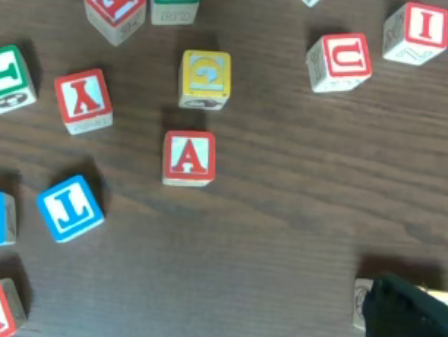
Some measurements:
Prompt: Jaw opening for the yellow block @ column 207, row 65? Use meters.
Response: Width-wise, the yellow block @ column 207, row 65 comes in at 0.031 m.

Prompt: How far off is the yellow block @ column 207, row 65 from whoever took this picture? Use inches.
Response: In this image, the depth of the yellow block @ column 207, row 65 is roughly 11.9 in.

